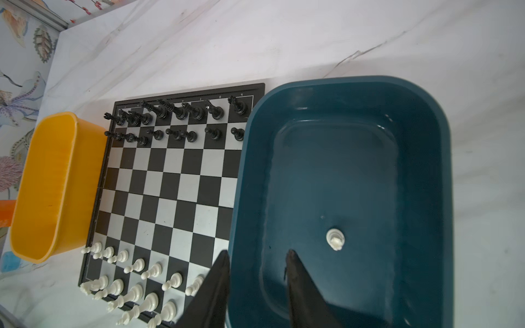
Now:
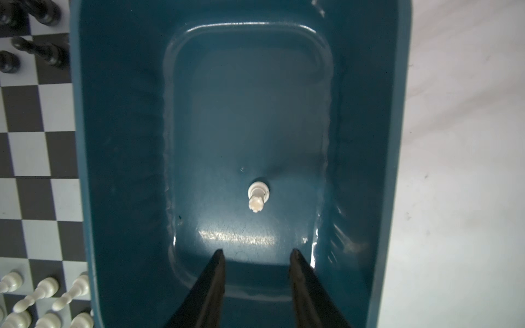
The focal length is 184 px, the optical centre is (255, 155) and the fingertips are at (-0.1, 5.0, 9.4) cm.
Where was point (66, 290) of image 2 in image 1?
[187, 284]
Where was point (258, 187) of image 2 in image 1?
[335, 233]
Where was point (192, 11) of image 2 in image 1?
[298, 112]
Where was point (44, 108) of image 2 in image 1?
[203, 162]
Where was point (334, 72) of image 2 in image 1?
[400, 155]
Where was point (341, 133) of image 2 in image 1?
[407, 199]
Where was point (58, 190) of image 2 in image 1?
[199, 212]
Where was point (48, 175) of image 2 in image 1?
[195, 201]
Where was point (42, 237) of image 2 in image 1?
[181, 242]
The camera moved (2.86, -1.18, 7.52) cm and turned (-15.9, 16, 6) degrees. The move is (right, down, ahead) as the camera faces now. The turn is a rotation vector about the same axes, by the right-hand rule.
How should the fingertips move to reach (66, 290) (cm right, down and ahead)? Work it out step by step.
In image 1: (187, 284)
Lens distortion: small
With the camera's turn undone = (187, 284) rotated by (15.9, -16, -6) degrees = (149, 239)
Shift in x = 149 − 66 = 83 px
Pixels from centre = 149 − 255 = -106 px
Depth = (focal length × move right − pixels from centre × move ahead) ÷ shift = (184 × 2.86 − (-106) × 7.52) ÷ 83 = (526.24 − (-797.12)) ÷ 83 = 1323.36 ÷ 83 = 15.9 cm
Right of the camera ≈ -16.4 cm
Down from the camera ≈ 11.0 cm
From the fingertips = (right, down, depth) − fingertips = (-16.4, 11.0, 15.9) − (-0.1, 5.0, 9.4) = (-16.3, 6.0, 6.5) cm
Between the fingers? no
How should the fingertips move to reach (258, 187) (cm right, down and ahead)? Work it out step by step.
In image 1: (335, 233)
Lens distortion: small
With the camera's turn undone = (335, 233) rotated by (15.9, -16, -6) degrees = (280, 169)
Shift in x = 280 − 258 = 22 px
Pixels from centre = 280 − 255 = 25 px
Depth = (focal length × move right − pixels from centre × move ahead) ÷ shift = (184 × 2.86 − 25 × 7.52) ÷ 22 = (526.24 − 188) ÷ 22 = 338.24 ÷ 22 = 15.4 cm
Right of the camera ≈ 0.2 cm
Down from the camera ≈ 2.5 cm
From the fingertips = (right, down, depth) − fingertips = (0.2, 2.5, 15.4) − (-0.1, 5.0, 9.4) = (0.3, -2.5, 6.0) cm
Between the fingers? no
